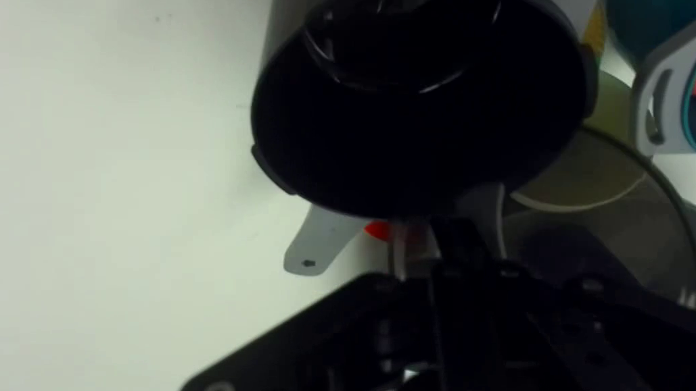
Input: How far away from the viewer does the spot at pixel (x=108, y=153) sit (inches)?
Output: 11.1 in
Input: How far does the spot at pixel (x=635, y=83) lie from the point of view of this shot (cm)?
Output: 17.3 cm
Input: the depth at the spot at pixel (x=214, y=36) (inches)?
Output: 9.3 in
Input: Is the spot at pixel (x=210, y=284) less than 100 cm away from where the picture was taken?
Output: Yes
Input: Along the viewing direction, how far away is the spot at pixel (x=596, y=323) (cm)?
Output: 11.0 cm
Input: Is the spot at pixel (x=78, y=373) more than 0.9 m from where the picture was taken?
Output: No
